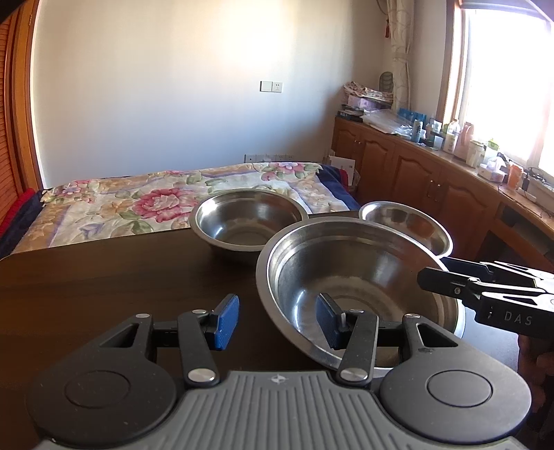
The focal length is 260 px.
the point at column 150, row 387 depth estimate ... 5.0 cm
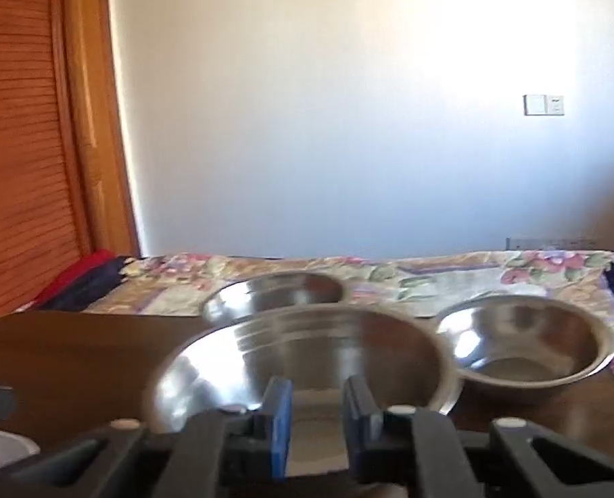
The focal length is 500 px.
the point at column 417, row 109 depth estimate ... 196.0 cm
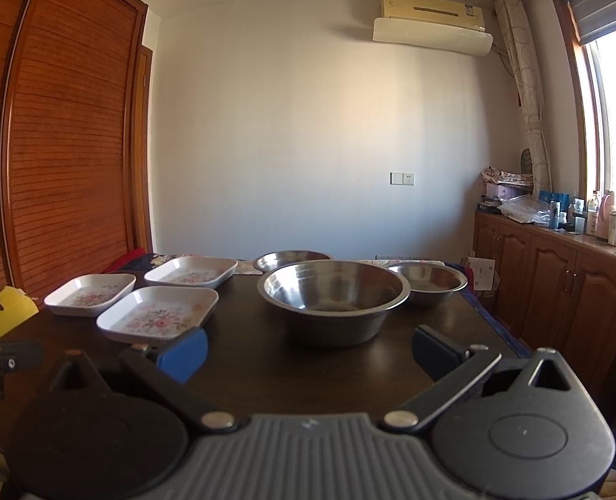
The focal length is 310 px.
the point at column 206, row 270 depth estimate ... 56.1 cm
